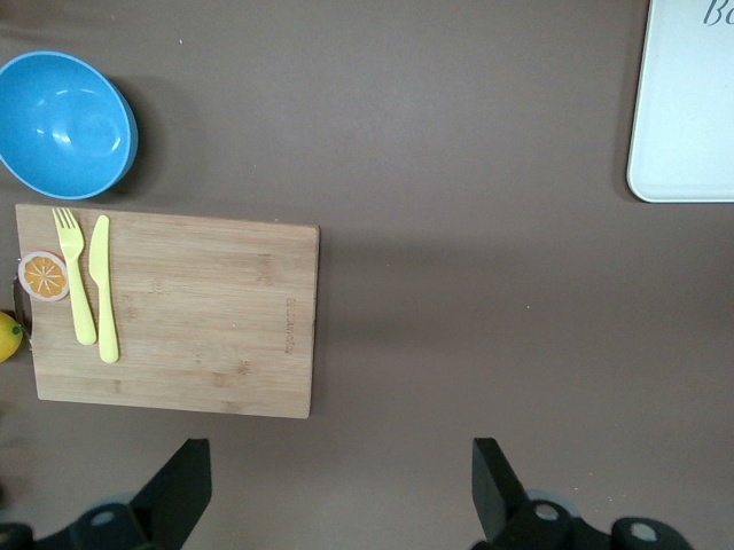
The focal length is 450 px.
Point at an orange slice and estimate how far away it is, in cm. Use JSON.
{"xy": [41, 269], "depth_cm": 48.9}
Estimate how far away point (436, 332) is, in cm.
53.4
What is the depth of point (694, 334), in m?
0.54
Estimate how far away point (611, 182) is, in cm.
49.5
